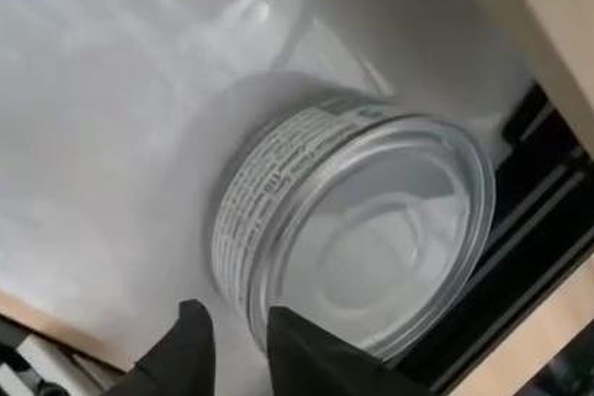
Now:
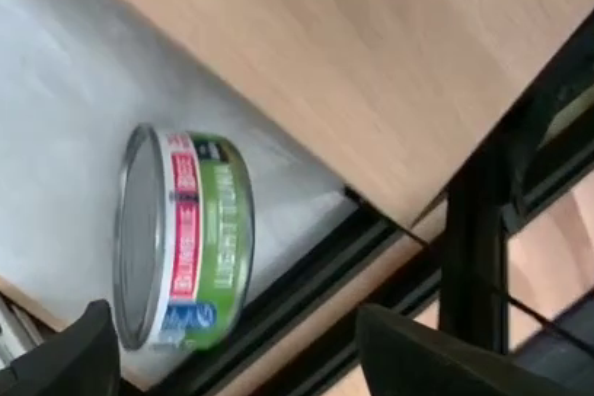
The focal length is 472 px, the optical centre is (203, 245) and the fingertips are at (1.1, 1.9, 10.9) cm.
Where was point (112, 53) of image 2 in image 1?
out of view
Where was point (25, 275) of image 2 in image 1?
[90, 311]
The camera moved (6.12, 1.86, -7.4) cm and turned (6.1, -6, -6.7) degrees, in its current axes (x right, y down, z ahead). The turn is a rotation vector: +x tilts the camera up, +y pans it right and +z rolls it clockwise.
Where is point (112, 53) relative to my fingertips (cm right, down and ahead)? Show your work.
Same point in image 1: out of view, so can't triangulate
Depth: about 19.1 cm
Right of the camera = (x - centre x) * depth / focal length = (112 - 203) * 19.1 / 472 = -3.7 cm
Down from the camera = (y - centre y) * depth / focal length = (53 - 245) * 19.1 / 472 = -7.8 cm
Offset = (right, down, depth) - fingertips = (-3.7, -7.8, 19.1) - (1.1, 1.9, 10.9) = (-4.8, -9.7, 8.2) cm
Between the fingers? no
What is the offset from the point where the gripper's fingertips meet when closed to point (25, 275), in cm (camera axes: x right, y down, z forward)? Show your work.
Same point in image 1: (90, 311)
Lens distortion: small
Corrected for the turn = (90, 311) rotated by (-6.1, 6, 6.7) degrees = (130, 350)
Shift in x = 130 - 25 = 105 px
Pixels from centre = 130 - 203 = -73 px
Depth = (focal length * move right - pixels from centre * move ahead) / shift = (472 * 6.12 - (-73) * (-7.4)) / 105 = (2888.64 - 540.2) / 105 = 2348.44 / 105 = 22.4 cm
Right of the camera = (x - centre x) * depth / focal length = (25 - 203) * 22.4 / 472 = -8.4 cm
Down from the camera = (y - centre y) * depth / focal length = (275 - 245) * 22.4 / 472 = 1.4 cm
Offset = (right, down, depth) - fingertips = (-8.4, 1.4, 22.4) - (1.1, 1.9, 10.9) = (-9.5, -0.5, 11.5) cm
Between the fingers? no
